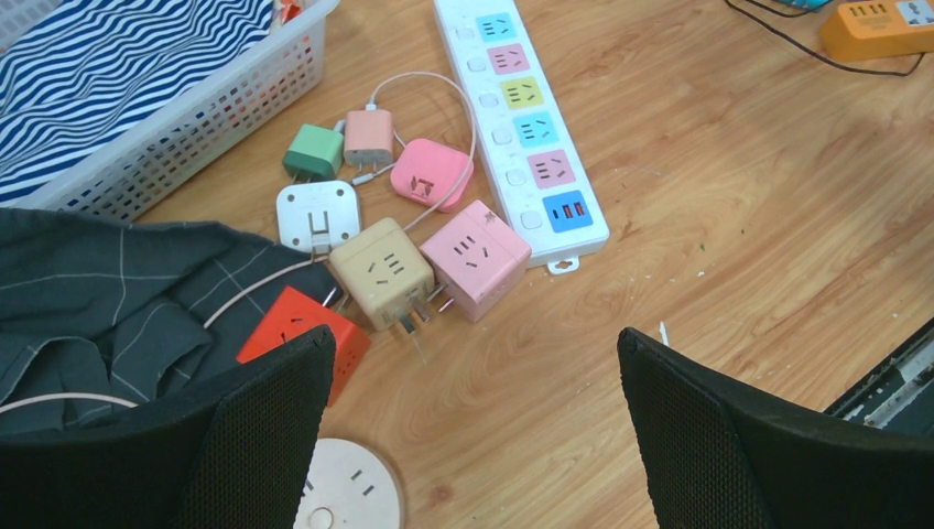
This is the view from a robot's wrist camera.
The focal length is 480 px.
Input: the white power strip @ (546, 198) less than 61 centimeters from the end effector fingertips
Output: Yes
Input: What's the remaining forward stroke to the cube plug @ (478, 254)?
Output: 14.6 centimeters
